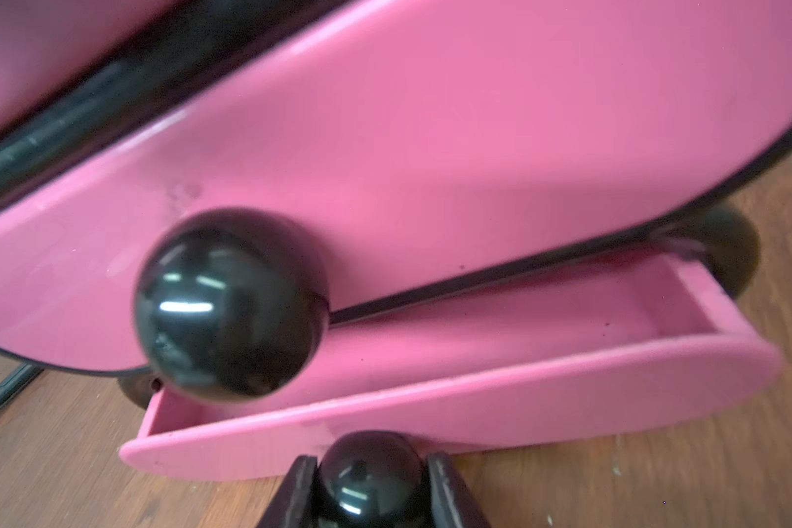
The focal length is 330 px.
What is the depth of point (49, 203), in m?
0.061
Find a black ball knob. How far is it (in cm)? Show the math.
Pixel: (371, 509)
Opposite edges: (317, 501), (429, 501)
Size in pixels = 429 - 317 = 112 px
Actual size ~ 2.7 cm
Depth = focal length * actual size / size in pixels = 330 * 2.7 / 112 = 8.0 cm
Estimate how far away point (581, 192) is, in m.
0.060
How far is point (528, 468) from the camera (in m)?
0.101
